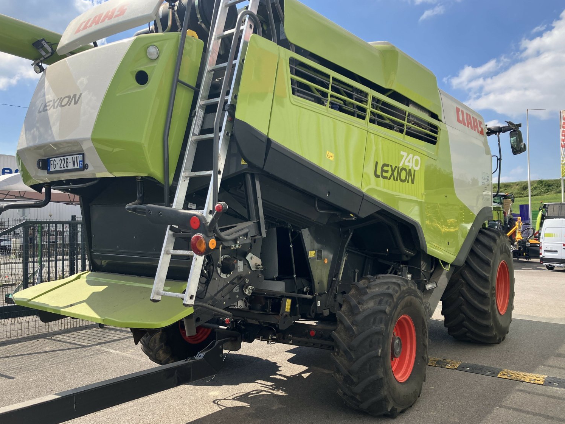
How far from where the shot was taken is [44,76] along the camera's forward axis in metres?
3.77

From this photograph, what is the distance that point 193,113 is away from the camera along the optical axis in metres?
3.38

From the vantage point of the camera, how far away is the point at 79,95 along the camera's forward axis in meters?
3.38

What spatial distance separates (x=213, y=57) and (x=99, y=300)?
6.45 feet

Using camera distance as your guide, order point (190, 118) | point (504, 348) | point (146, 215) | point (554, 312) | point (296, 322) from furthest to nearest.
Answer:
point (554, 312) > point (504, 348) > point (296, 322) > point (190, 118) > point (146, 215)

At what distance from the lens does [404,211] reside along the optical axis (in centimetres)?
451

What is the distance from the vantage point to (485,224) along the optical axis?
6.59 m

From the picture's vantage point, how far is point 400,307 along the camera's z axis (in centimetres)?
393

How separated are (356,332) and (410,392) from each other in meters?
0.79

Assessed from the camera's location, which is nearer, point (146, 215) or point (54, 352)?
point (146, 215)

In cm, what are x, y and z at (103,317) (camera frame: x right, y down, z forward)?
(-119, 70, 308)

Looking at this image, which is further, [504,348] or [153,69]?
[504,348]

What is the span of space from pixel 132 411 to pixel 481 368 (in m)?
3.62

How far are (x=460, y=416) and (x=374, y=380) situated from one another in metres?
0.88

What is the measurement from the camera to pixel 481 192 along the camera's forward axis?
20.9ft

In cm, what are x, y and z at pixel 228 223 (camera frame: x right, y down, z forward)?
(-42, 9, 363)

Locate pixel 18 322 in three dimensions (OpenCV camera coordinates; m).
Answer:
(-4.14, 1.73, 7.29)

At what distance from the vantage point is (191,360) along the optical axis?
3342 mm

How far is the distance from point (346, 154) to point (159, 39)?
1.68m

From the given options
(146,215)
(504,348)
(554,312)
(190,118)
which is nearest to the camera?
(146,215)

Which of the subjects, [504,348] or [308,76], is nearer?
[308,76]

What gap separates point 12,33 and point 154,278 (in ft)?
7.93

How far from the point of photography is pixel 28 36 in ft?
13.1
